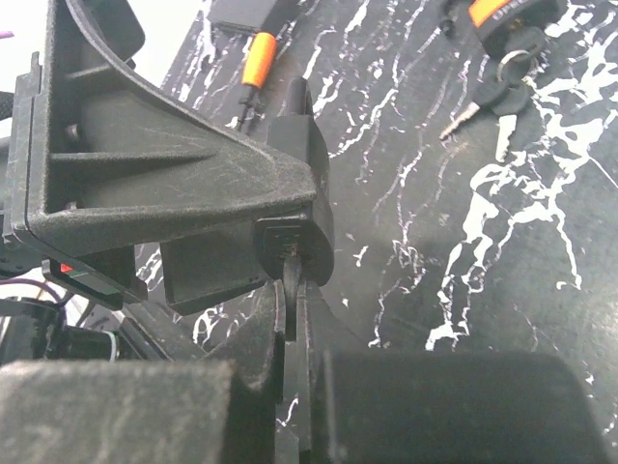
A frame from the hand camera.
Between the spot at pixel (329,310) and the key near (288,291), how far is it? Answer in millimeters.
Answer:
About 21 mm.
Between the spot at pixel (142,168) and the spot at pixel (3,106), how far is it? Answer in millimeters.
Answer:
About 89 mm.
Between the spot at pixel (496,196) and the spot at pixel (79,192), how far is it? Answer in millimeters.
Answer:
About 222 mm.
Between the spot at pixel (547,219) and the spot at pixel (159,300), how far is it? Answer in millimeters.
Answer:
About 371 mm.
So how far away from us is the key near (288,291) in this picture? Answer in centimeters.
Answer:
Estimated at 13 cm.
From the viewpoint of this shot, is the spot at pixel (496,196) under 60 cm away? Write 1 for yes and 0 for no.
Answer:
1
